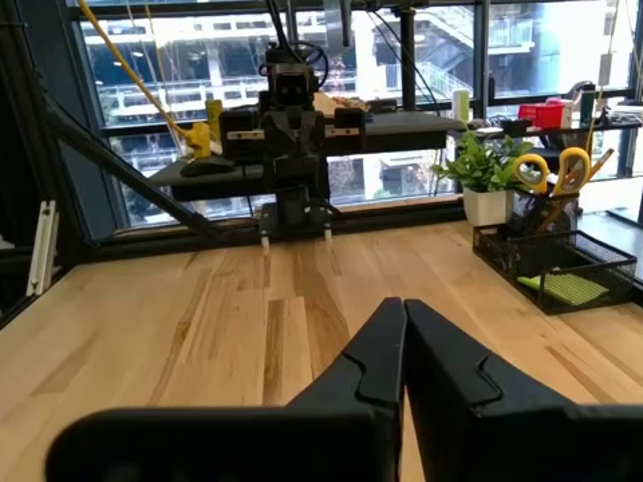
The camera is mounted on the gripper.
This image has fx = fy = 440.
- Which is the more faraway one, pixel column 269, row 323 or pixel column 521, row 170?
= pixel column 521, row 170
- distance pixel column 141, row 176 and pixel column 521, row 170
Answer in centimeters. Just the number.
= 59.7
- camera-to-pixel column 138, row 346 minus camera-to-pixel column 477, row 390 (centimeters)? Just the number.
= 42.8
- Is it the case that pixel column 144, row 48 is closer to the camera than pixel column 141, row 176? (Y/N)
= N
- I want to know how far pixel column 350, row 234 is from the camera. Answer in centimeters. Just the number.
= 76.1
